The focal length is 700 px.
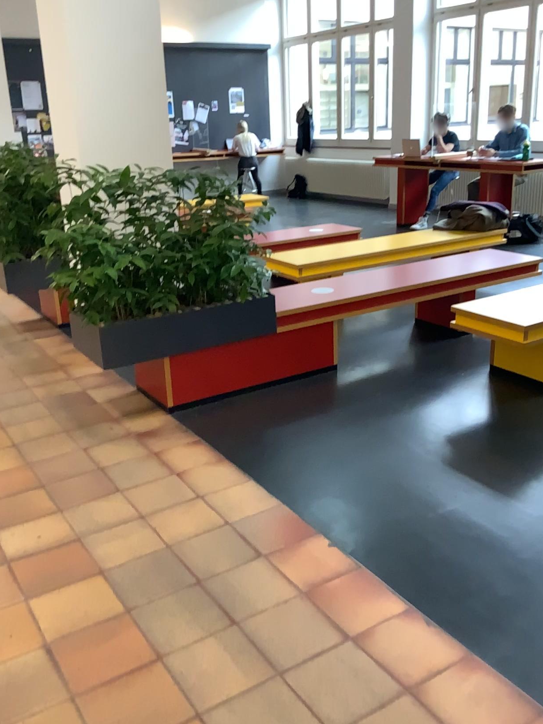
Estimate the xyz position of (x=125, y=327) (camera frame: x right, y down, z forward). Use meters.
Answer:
(-0.72, -0.17, 3.51)

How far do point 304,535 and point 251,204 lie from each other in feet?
6.19

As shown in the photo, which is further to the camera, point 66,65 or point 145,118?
point 145,118

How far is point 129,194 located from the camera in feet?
11.6

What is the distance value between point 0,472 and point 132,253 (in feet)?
3.90

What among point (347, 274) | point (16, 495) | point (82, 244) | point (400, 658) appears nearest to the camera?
point (400, 658)

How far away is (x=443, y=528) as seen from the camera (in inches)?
103

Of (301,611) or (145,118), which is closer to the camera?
(301,611)

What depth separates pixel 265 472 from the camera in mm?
3060

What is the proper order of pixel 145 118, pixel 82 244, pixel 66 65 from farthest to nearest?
pixel 145 118 > pixel 66 65 > pixel 82 244

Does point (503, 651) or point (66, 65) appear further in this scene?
point (66, 65)

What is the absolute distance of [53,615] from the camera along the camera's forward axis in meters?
2.23

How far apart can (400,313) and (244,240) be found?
1.33 m

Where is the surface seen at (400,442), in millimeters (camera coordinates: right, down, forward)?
(602, 376, 3282)

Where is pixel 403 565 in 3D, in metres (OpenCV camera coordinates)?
(0.45, 0.69, 2.41)

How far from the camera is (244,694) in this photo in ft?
6.22

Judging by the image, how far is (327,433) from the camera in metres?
3.40

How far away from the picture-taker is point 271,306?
403cm

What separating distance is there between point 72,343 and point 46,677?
305 cm

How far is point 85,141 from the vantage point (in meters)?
4.10

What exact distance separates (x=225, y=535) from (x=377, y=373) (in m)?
1.83

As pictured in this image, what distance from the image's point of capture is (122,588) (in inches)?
92.0

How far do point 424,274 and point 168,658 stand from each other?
10.5ft
